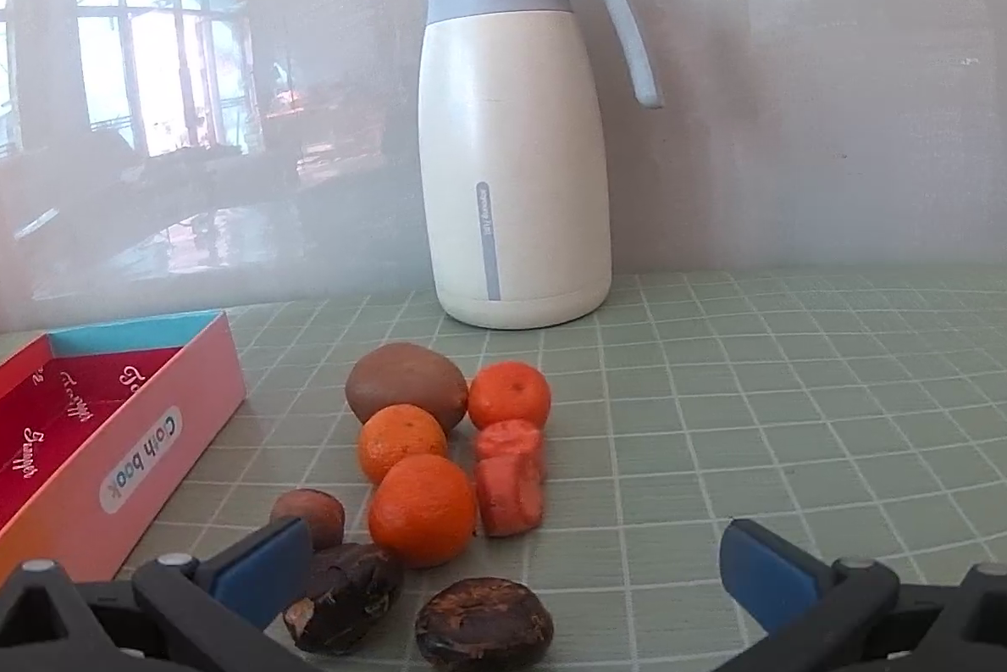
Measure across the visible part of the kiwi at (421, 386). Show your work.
True size ~ 5.9 cm
Edge pixels: (347, 377), (467, 393)
Apparent size = sqrt((467 - 347)**2 + (393 - 377)**2) = 121 px
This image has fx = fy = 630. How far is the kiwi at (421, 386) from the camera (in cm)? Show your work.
Depth = focal length * true size / apparent size = 630 * 5.9 / 121 = 30.7 cm
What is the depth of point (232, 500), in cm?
27.5
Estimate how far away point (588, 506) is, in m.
0.254
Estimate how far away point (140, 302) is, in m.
0.587
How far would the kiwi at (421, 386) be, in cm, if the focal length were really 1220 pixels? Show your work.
Depth = focal length * true size / apparent size = 1220 * 5.9 / 121 = 59.5 cm
